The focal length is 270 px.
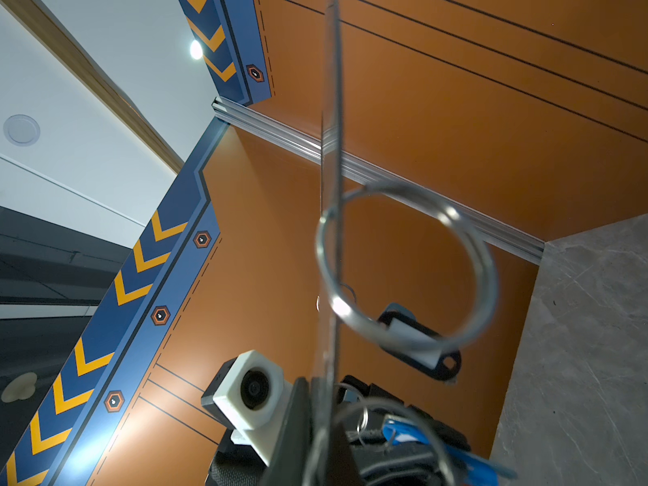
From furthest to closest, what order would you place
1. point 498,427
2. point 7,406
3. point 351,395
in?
point 7,406
point 498,427
point 351,395

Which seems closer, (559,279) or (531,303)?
(559,279)

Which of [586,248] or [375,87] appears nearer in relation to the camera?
[375,87]

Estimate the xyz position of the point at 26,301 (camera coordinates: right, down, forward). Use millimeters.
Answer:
(-1753, 322, 1527)

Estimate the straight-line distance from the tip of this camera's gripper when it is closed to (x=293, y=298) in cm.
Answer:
58.9

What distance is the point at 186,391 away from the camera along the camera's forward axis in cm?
62.1

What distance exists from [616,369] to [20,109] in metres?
2.117

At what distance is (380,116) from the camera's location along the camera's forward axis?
561mm

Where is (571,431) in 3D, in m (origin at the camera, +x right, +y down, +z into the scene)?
(0.394, 0.281, 0.465)

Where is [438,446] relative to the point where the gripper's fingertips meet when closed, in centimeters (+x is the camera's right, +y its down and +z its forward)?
(5.1, 2.8, 1.8)

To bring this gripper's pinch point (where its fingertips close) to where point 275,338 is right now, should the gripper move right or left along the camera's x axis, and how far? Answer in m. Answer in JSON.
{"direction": "left", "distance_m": 0.113}

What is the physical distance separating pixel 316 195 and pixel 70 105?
1533 mm

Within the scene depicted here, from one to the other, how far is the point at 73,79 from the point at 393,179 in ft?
5.518

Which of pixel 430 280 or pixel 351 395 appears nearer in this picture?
pixel 351 395

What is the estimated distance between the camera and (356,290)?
0.684 meters

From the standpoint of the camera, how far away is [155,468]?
58.9cm

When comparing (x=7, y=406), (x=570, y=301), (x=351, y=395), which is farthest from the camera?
(x=7, y=406)

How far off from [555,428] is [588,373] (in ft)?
0.341

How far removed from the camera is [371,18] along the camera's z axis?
39.6 cm

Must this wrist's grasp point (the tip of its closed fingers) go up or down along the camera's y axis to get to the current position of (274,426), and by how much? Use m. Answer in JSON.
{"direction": "down", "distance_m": 0.058}

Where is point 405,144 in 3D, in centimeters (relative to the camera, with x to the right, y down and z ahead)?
(17.6, -20.3, 60.1)

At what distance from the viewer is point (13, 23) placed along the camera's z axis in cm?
103.4

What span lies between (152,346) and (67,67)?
1.477m

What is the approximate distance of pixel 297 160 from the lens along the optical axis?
0.752 m

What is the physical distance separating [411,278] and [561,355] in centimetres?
29.8

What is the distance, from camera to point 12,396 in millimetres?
1895

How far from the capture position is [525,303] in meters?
0.693
